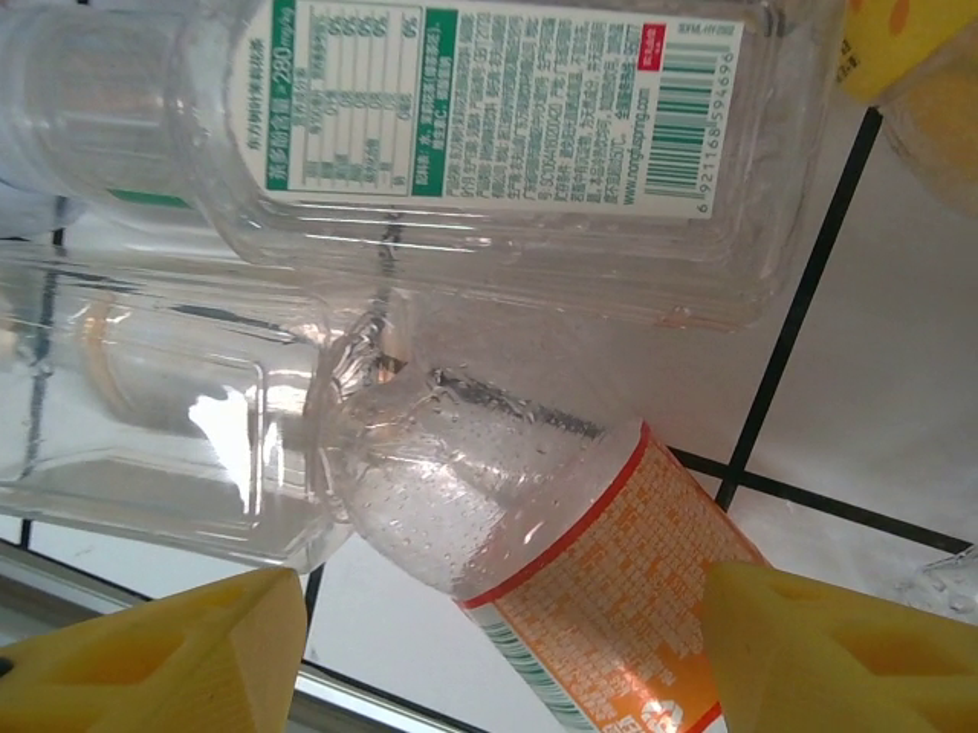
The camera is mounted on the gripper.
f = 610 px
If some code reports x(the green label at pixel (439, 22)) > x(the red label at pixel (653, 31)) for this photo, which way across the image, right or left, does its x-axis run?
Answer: left
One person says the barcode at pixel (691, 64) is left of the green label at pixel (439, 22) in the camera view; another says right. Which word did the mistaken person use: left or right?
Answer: left
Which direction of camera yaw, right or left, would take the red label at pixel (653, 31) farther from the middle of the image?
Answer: left
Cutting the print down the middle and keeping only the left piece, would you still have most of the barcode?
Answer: no
